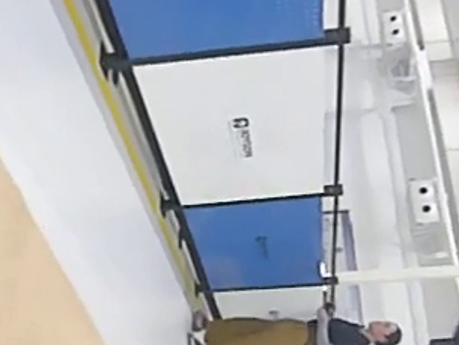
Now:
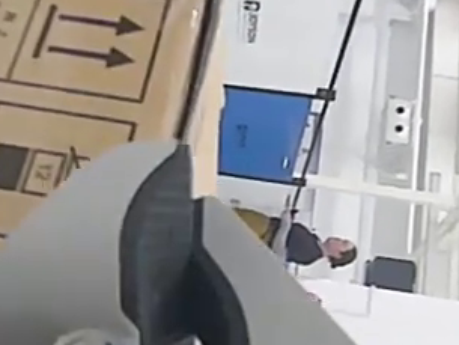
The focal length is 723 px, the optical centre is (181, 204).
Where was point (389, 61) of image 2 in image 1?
[400, 146]
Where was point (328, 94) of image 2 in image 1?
[336, 189]
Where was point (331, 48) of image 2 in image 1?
[326, 146]
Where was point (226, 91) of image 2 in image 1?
[238, 207]
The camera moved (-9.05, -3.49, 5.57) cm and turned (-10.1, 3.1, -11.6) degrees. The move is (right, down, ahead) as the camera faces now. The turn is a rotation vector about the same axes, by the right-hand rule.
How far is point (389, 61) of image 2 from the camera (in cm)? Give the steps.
Same point in image 1: (400, 146)
Lens distortion: small
Without the rotation = (400, 146) rotated by (10.1, -3.1, 11.6) degrees = (383, 60)
Disparity in x = 383 - 389 = -6 px, too small to triangulate
Depth ≈ 903.7 cm
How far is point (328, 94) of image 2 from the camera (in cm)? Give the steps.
Same point in image 1: (336, 189)
Lens distortion: small
Without the rotation = (336, 189) rotated by (10.1, -3.1, 11.6) degrees = (311, 89)
Disparity in x = 311 - 328 = -17 px
Pixels from centre = 311 - 181 = 130 px
Depth = (focal length * move right - pixels from centre * move ahead) / disparity = (723 * (-9.05) - 130 * 5.57) / (-17) = (-6543.15 - 724.1) / (-17) = -7267.25 / (-17) = 427.5 cm
